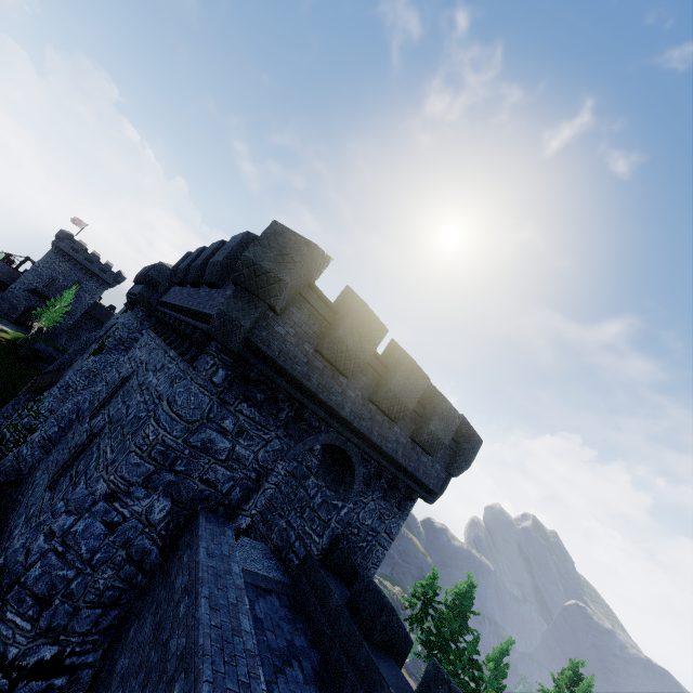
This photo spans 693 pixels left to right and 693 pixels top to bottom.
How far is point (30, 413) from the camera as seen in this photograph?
21219 millimetres

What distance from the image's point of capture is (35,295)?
192 feet

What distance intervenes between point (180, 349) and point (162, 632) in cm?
637

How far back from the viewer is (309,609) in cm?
937

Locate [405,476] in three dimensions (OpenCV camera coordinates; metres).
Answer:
(2.09, 4.62, 12.27)

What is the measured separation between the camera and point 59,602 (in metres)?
6.48

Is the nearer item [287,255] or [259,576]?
[287,255]

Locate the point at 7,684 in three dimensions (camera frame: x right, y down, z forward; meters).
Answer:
(-5.99, 5.97, 6.11)

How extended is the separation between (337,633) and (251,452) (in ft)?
15.4

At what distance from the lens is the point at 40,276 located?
2327 inches

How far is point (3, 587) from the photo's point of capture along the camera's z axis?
652 cm

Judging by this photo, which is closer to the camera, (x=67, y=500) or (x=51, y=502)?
(x=67, y=500)

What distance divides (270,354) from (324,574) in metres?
6.59

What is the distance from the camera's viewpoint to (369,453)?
36.0 ft

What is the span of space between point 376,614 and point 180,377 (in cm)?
733

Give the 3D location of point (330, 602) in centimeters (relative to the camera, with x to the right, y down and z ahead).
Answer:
(-41, 661, 895)

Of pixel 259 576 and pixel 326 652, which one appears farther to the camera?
pixel 259 576

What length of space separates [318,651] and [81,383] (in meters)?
22.1

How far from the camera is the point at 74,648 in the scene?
6777 mm

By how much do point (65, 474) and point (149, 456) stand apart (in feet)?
13.4

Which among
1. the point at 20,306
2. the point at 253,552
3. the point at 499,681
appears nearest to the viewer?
the point at 253,552

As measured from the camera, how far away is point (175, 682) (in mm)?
4414

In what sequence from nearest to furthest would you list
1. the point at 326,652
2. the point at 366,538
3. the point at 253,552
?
1. the point at 326,652
2. the point at 253,552
3. the point at 366,538
